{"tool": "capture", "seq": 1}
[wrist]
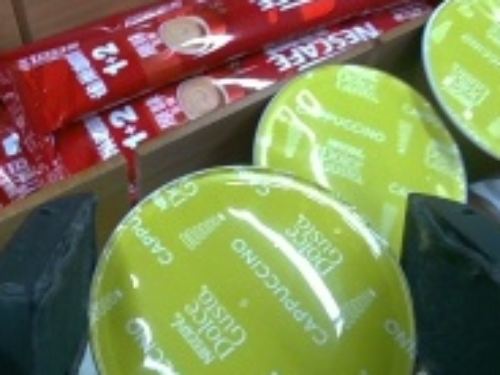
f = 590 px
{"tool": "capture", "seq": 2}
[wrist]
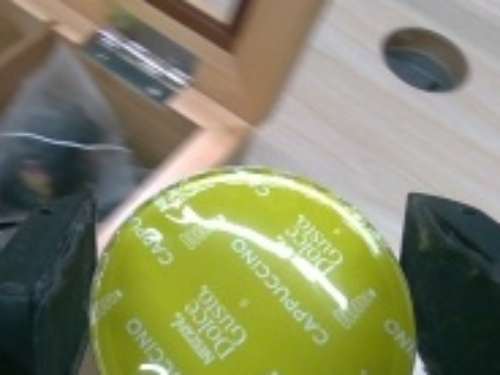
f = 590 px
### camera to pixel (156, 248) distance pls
Approx. 8.6 centimeters.

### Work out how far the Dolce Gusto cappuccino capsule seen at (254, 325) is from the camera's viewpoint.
Approx. 8.3 centimeters.

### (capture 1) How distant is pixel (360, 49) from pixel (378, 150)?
Approx. 2.7 centimeters.

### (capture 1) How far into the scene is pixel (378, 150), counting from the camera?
Approx. 14.0 centimeters.

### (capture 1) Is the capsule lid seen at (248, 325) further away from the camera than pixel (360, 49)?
No.

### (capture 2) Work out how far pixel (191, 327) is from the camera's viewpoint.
Approx. 8.3 centimeters.

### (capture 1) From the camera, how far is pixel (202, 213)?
Approx. 9.0 centimeters.

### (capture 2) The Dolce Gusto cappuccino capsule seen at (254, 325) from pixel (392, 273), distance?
Approx. 2.2 centimeters.

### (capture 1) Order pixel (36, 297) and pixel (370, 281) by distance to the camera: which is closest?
Pixel (36, 297).

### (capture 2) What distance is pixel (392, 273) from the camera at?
Approx. 8.7 centimeters.

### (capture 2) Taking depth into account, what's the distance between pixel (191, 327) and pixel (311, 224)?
Approx. 2.3 centimeters.

